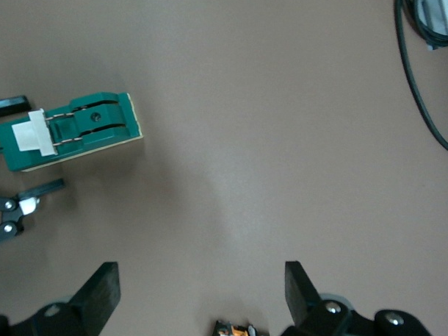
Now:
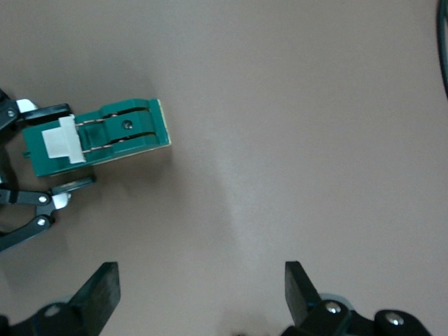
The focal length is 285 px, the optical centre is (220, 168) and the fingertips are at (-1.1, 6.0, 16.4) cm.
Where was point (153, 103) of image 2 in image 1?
[122, 97]
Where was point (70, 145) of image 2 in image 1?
[41, 139]
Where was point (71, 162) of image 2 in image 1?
[43, 155]
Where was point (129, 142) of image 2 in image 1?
[98, 134]
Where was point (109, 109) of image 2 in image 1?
[77, 102]
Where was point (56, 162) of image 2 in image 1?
[28, 155]
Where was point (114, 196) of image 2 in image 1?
[88, 190]
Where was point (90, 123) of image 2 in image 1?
[61, 117]
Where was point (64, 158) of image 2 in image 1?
[35, 151]
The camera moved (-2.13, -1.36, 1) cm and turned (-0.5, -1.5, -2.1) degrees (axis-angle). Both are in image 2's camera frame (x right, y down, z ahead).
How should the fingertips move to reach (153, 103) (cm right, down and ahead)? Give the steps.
In image 1: (122, 97)
Lens distortion: small
With the camera's turn undone = (122, 97) rotated by (0.5, 1.5, 2.1) degrees = (133, 92)
Parallax in x = 133 - 153 = -20 px
Pixels from centre = 133 - 220 = -87 px
Depth = (focal length * move right - pixels from centre * move ahead) / parallax = (285 * (-2.13) - (-87) * 1) / (-20) = (-607.05 - (-87)) / (-20) = -520.05 / (-20) = 26.0 cm
Right of the camera = (x - centre x) * depth / focal length = (153 - 220) * 26.0 / 285 = -6.1 cm
Down from the camera = (y - centre y) * depth / focal length = (103 - 168) * 26.0 / 285 = -5.9 cm
From the fingertips = (right, down, depth) - fingertips = (-6.1, -5.9, 26.0) - (-1.1, 6.0, 16.4) = (-5.0, -11.9, 9.6) cm
Would the fingertips close on that exact spot? no
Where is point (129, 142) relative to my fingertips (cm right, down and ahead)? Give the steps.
In image 1: (98, 134)
Lens distortion: small
With the camera's turn undone = (98, 134) rotated by (0.5, 1.5, 2.1) degrees = (108, 128)
Parallax in x = 108 - 129 = -21 px
Pixels from centre = 108 - 220 = -112 px
Depth = (focal length * move right - pixels from centre * move ahead) / parallax = (285 * (-2.13) - (-112) * 1) / (-21) = (-607.05 - (-112)) / (-21) = -495.05 / (-21) = 23.6 cm
Right of the camera = (x - centre x) * depth / focal length = (129 - 220) * 23.6 / 285 = -7.5 cm
Down from the camera = (y - centre y) * depth / focal length = (142 - 168) * 23.6 / 285 = -2.2 cm
From the fingertips = (right, down, depth) - fingertips = (-7.5, -2.2, 23.6) - (-1.1, 6.0, 16.4) = (-6.4, -8.2, 7.2) cm
Would the fingertips close on that exact spot? no
